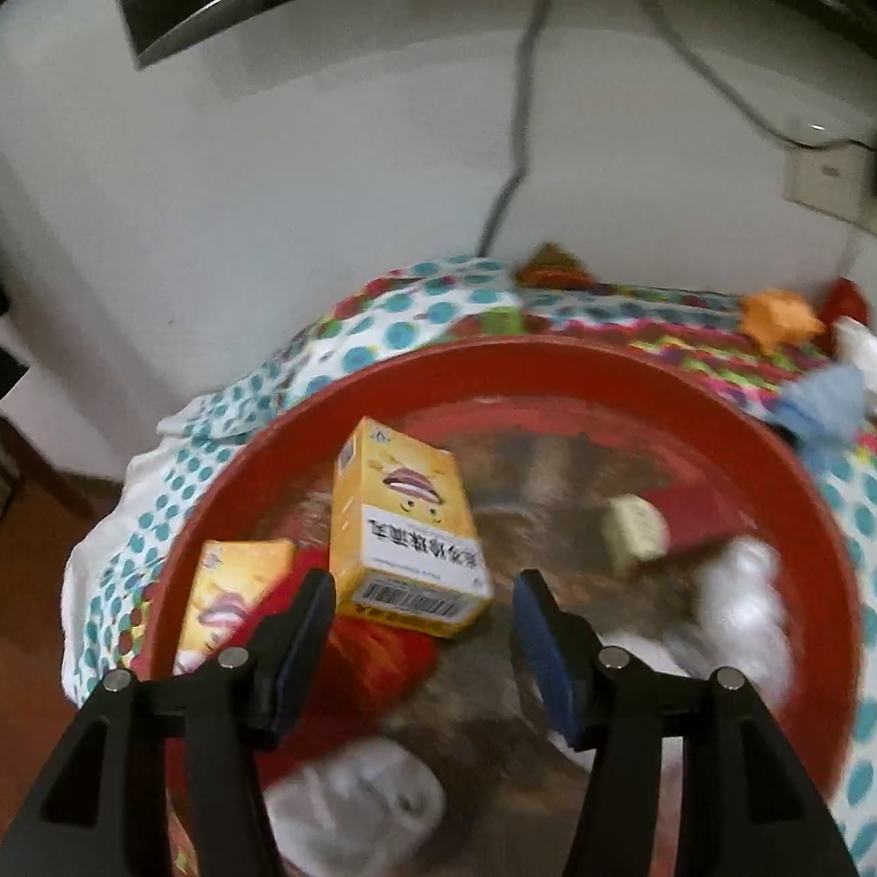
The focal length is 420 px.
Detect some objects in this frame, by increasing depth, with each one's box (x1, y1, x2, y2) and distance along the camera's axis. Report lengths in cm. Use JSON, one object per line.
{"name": "white cloth", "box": [667, 537, 792, 710], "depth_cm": 11.4}
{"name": "red cloth", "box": [165, 550, 438, 802], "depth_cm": 13.1}
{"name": "yellow medicine box", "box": [330, 418, 492, 637], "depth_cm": 13.9}
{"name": "yellow medicine box", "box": [176, 540, 295, 673], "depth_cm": 17.0}
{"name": "polka dot cloth", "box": [288, 256, 519, 404], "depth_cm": 30.1}
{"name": "polka dot cloth", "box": [67, 333, 306, 704], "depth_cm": 52.3}

